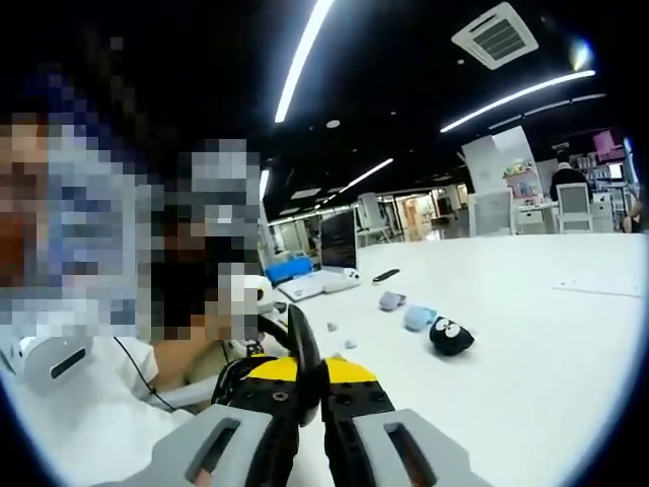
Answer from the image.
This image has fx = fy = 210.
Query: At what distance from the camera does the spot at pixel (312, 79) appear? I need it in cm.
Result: 179.0 centimetres.
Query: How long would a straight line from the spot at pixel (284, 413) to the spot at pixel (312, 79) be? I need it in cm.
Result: 267.1 centimetres.
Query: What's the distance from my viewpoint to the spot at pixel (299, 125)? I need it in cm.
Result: 271.4 centimetres.
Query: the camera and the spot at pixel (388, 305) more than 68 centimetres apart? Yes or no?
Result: No.
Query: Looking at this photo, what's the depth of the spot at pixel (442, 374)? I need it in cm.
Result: 19.3 centimetres.
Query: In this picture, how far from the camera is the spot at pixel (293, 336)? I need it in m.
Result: 0.113 metres.
